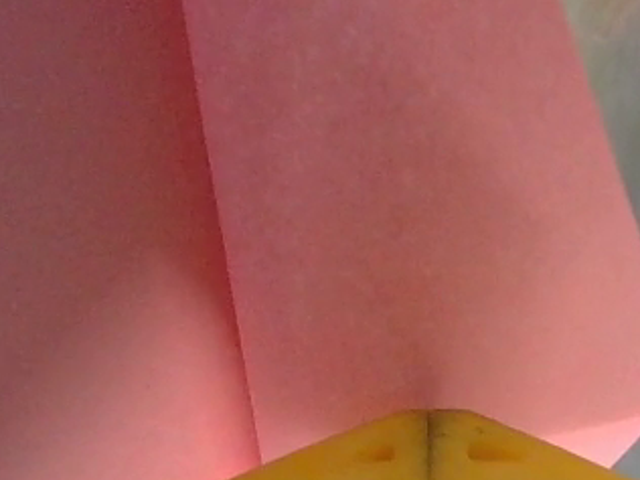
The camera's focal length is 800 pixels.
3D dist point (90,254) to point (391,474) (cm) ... 4
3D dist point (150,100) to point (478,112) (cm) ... 4
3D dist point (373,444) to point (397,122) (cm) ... 3
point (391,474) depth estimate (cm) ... 8
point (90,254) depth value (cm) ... 10
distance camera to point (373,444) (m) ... 0.08
